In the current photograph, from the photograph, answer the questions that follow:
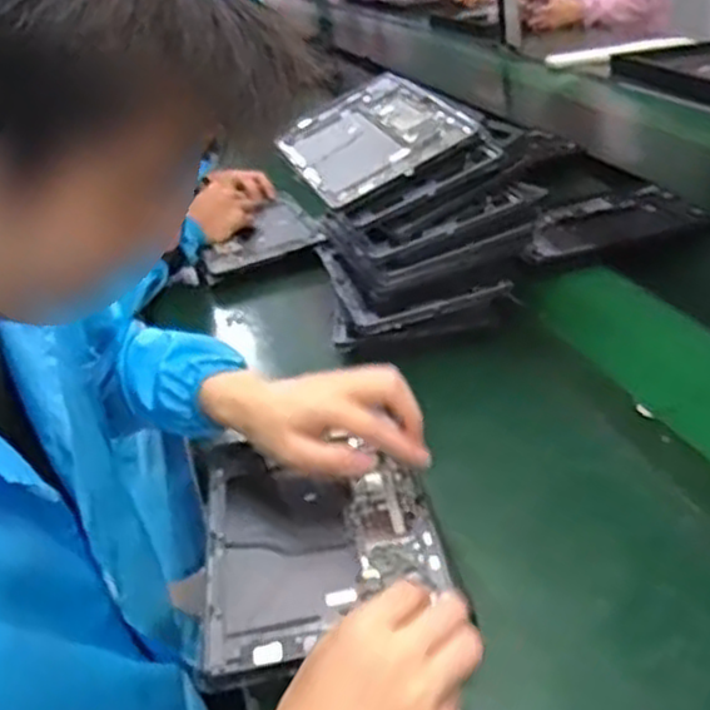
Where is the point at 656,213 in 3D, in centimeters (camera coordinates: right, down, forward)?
(38.7, -18.1, 111.2)

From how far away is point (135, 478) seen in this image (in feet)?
3.96

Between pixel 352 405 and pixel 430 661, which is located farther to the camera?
pixel 352 405

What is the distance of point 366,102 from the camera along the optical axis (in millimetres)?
1010

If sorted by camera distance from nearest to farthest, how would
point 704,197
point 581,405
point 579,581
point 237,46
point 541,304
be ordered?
point 237,46
point 579,581
point 581,405
point 541,304
point 704,197

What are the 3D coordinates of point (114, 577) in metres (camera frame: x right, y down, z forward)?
(-0.167, 0.154, 0.627)

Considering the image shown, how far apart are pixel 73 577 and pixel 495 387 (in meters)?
0.40

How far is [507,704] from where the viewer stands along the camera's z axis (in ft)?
1.77

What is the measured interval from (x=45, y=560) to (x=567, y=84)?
1.86 meters

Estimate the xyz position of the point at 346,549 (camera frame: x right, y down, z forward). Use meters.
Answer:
(-0.006, 0.140, 0.648)

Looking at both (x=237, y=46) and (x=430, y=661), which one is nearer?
(x=237, y=46)

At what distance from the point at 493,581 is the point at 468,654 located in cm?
14.3

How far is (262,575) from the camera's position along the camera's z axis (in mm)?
635

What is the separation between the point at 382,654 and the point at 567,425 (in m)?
0.36

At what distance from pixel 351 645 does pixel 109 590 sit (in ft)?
0.70

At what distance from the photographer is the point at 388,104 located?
0.98m

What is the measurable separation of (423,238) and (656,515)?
34.7 cm

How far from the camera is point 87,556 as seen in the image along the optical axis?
587 millimetres

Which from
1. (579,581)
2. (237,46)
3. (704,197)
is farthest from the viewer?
(704,197)

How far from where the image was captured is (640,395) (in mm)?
795

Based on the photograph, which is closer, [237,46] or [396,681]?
[237,46]

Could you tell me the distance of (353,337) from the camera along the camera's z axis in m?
0.91

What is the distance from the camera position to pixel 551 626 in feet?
1.91
